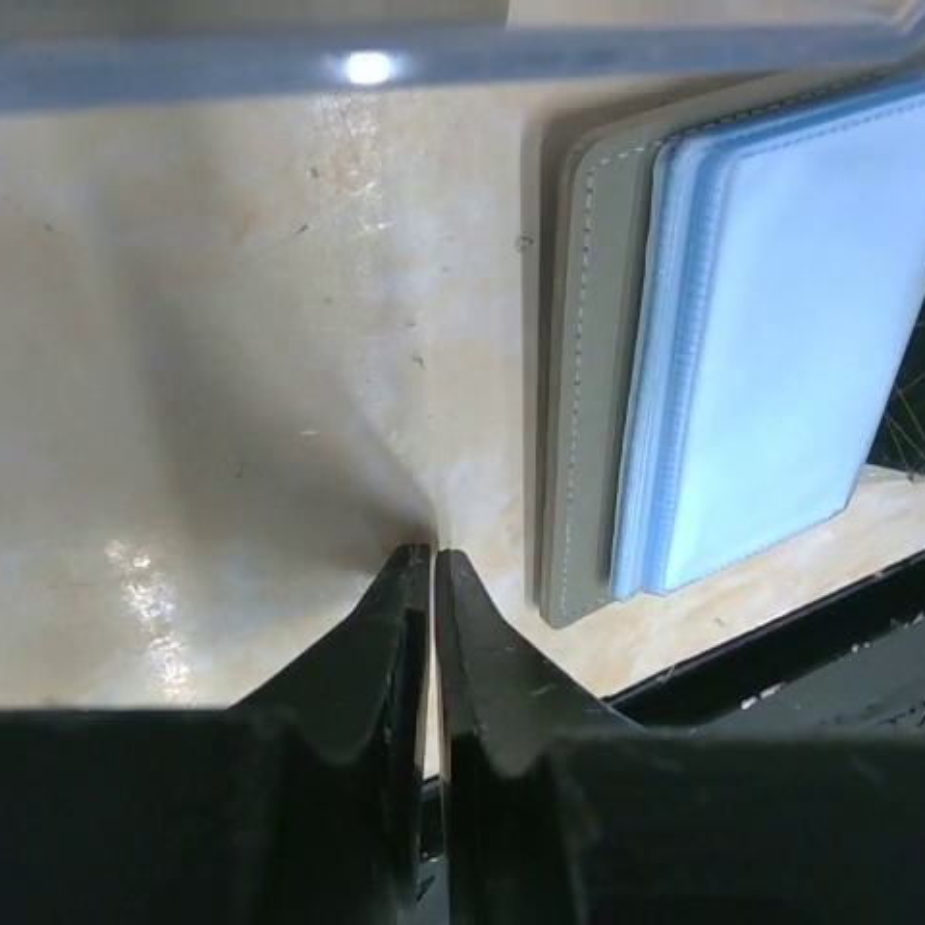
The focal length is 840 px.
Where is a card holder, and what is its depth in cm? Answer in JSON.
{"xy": [806, 197], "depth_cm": 12.7}
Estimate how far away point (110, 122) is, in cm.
8.8
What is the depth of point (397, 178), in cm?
10.6
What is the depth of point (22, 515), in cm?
11.1
